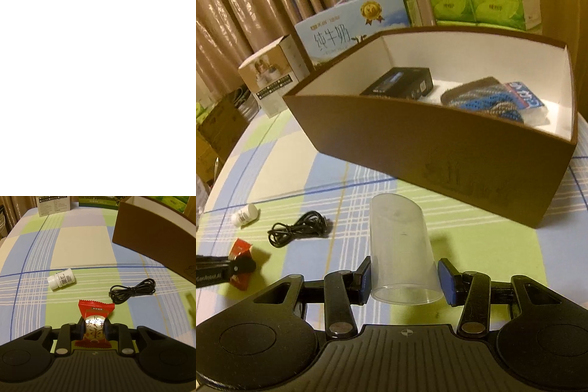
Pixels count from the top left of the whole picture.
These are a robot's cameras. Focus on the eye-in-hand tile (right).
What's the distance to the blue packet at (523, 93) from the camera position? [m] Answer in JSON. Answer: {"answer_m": 0.263}
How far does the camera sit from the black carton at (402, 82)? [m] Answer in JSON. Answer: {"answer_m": 0.335}
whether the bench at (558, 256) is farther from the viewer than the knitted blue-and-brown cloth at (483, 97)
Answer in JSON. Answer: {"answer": false}
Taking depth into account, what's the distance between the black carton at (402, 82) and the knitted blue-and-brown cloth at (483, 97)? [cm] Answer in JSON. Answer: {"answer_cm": 14.4}
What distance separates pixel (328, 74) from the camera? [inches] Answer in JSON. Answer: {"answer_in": 12.5}
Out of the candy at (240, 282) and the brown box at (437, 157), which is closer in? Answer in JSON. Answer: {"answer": "brown box"}
